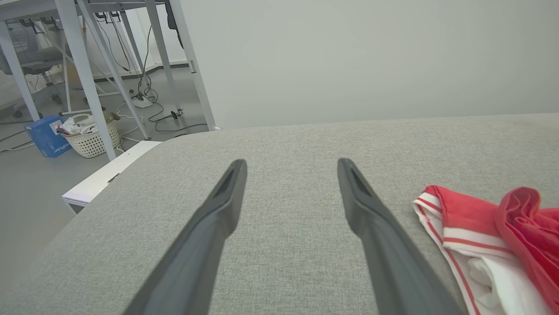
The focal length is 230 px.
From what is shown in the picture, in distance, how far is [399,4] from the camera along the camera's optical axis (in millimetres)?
490

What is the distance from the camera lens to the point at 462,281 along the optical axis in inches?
6.97

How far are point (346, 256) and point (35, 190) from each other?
1.546 meters

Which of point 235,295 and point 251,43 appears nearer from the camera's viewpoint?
point 235,295

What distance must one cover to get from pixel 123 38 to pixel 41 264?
272.7cm

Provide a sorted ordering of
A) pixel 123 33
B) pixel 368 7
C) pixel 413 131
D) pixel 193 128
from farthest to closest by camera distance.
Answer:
pixel 123 33, pixel 193 128, pixel 368 7, pixel 413 131

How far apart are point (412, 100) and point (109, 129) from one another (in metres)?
1.389

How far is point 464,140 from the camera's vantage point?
329 millimetres

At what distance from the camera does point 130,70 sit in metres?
2.451

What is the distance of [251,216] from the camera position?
0.261m

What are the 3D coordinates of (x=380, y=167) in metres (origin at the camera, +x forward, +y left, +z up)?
(0.299, -0.132, -0.013)

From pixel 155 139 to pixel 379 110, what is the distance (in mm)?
1203

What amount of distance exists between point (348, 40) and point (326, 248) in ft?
1.686

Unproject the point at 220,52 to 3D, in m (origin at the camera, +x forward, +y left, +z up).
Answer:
(0.618, 0.161, 0.286)

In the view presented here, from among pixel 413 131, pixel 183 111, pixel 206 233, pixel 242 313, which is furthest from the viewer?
pixel 183 111

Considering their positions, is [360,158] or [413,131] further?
[413,131]

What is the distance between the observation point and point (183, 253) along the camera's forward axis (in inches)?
2.48

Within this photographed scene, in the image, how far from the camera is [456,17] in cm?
48.4

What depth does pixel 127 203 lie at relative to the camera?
12.50 inches

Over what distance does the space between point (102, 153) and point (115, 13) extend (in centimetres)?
156.7

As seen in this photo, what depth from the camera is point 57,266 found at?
0.807ft

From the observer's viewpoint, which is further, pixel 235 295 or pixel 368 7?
pixel 368 7

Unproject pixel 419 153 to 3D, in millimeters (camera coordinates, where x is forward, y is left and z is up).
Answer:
(314, -194, 5)
